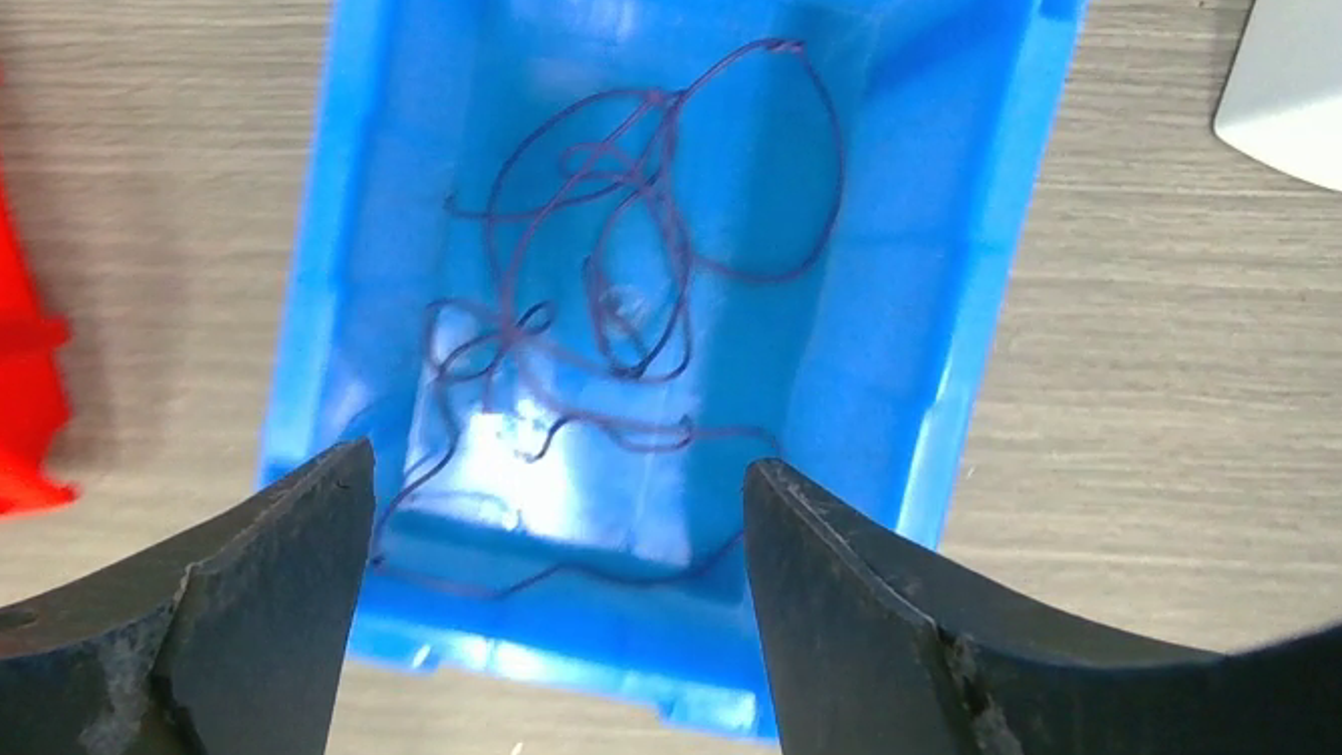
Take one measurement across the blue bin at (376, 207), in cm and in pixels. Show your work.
Actual size ≈ 14.9 cm
Opposite edges: (301, 213), (995, 323)
Apparent size = sqrt((995 - 301)^2 + (323 - 213)^2) = 703 px
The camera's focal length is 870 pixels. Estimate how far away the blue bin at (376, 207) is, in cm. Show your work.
Depth = focal length * actual size / apparent size = 870 * 14.9 / 703 = 18.4 cm
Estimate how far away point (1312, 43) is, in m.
0.251
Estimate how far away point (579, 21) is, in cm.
27.9
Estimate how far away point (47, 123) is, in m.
0.294
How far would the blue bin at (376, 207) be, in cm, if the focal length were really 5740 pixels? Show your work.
Depth = focal length * actual size / apparent size = 5740 * 14.9 / 703 = 121.7 cm
